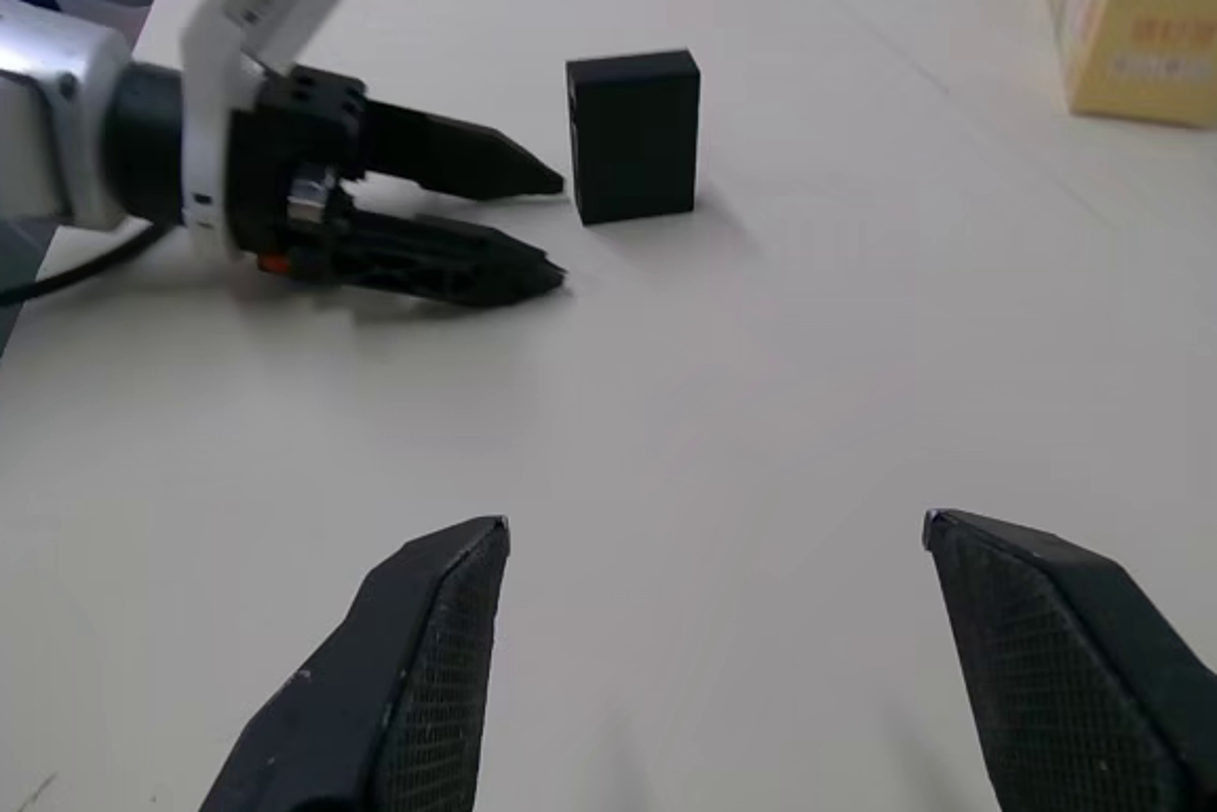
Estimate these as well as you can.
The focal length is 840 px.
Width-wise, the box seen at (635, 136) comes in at 4.7 cm.
